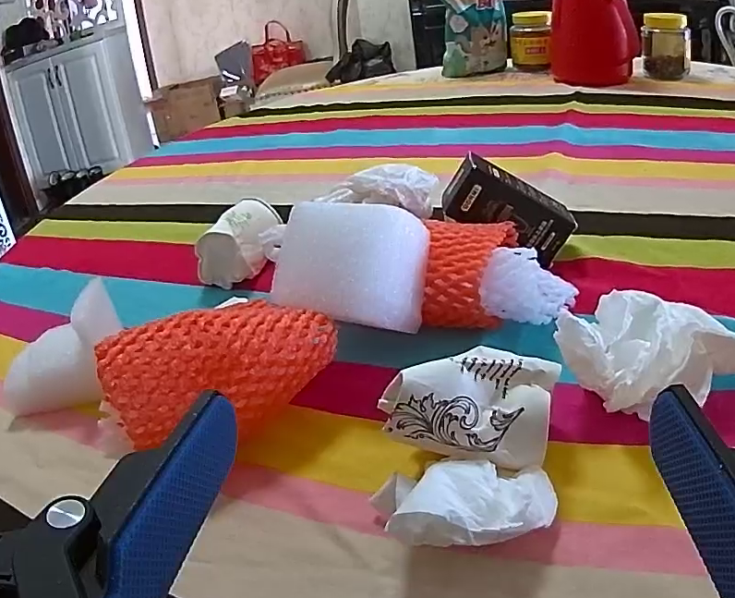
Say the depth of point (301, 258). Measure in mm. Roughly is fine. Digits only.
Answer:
301
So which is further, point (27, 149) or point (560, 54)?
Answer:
point (27, 149)
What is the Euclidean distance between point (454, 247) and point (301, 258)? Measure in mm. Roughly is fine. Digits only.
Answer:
88
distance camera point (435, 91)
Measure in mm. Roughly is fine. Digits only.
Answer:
889
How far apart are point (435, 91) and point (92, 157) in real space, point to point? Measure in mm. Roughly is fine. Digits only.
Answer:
2987
